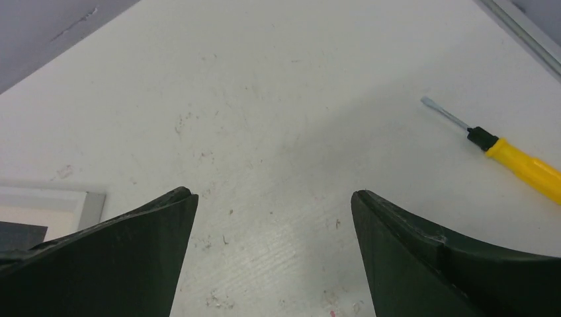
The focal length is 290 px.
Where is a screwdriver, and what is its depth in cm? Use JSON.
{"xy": [532, 171], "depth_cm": 21.4}
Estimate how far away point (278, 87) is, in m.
0.317
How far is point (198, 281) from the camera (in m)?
0.279
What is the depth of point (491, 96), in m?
0.249
